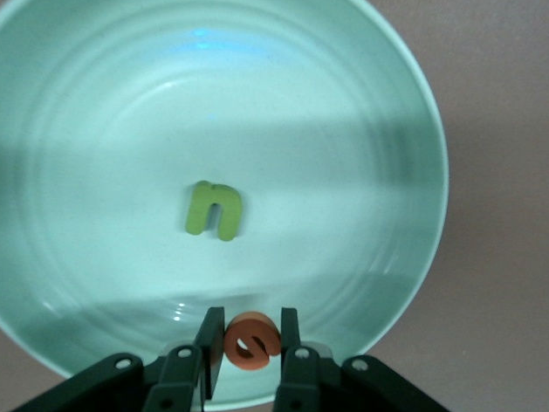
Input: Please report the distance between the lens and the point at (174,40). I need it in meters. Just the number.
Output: 0.132
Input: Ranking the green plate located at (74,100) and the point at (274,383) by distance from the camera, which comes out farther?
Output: point at (274,383)
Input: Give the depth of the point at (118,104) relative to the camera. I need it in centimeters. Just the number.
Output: 13.7
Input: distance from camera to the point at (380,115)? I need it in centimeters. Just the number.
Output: 14.5
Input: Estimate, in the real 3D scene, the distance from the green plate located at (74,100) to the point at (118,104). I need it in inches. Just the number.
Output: 0.6
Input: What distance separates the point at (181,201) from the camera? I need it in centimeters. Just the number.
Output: 15.5
